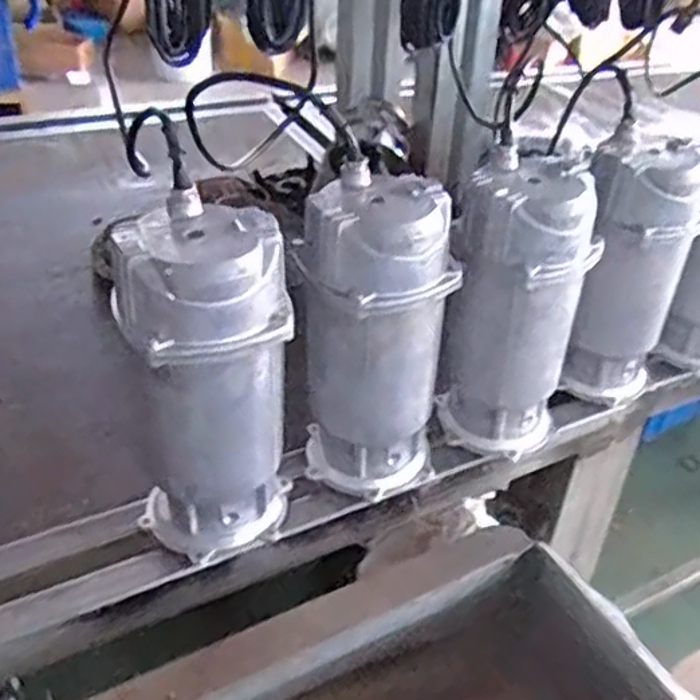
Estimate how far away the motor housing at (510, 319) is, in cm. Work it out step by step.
Edges: (547, 156), (485, 454)
Real span ≈ 31.0 cm
Apparent span = √((547 - 485)² + (454 - 156)²) = 304 px
Focal length ≈ 810 px
Distance from the camera = focal length · real span / apparent span = 810 · 31.0 / 304 = 82.6 cm
